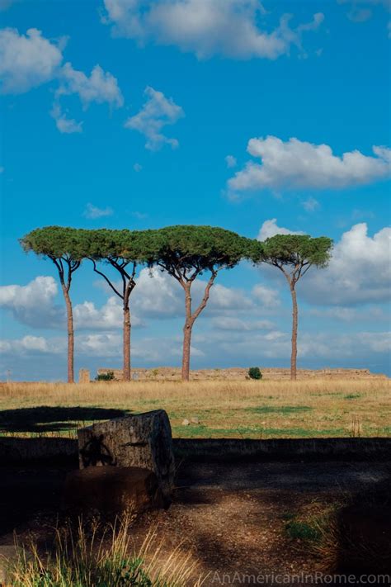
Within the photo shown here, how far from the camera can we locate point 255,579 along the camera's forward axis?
5.86 metres

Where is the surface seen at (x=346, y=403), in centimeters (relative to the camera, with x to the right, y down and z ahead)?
(628, 456, 2648)

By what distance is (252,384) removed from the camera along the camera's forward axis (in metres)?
33.8

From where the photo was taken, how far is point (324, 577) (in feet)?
19.9

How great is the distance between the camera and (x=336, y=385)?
1347 inches

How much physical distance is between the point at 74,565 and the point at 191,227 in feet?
141

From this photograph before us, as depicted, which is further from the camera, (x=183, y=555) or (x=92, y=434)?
(x=92, y=434)

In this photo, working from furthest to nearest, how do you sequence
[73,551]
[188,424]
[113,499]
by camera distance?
[188,424], [113,499], [73,551]

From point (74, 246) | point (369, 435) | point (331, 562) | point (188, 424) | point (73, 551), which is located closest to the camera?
point (73, 551)

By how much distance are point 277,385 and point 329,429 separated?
14690 mm

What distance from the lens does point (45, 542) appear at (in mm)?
6594

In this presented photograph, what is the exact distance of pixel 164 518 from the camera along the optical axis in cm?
739

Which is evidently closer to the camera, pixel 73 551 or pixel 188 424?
pixel 73 551

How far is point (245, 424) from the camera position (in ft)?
63.2

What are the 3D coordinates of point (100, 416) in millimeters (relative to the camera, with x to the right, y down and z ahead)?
(-3419, 4411, 22891)

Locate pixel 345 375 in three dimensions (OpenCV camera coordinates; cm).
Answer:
(1295, 707, 5519)

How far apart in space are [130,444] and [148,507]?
0.91 meters

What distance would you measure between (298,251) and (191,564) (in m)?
44.0

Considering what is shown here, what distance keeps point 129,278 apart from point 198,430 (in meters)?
28.1

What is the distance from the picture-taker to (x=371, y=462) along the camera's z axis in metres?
10.3

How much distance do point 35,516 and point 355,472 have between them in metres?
4.71

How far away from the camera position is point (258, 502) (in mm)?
7895

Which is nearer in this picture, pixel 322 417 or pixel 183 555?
pixel 183 555
